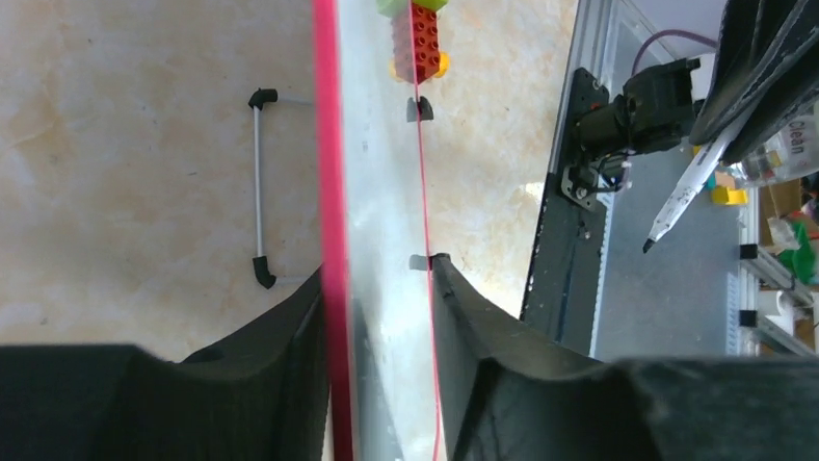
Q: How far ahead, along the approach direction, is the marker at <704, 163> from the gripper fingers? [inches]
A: 2.7 in.
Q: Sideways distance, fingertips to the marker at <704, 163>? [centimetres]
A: 14.7 cm to the right.
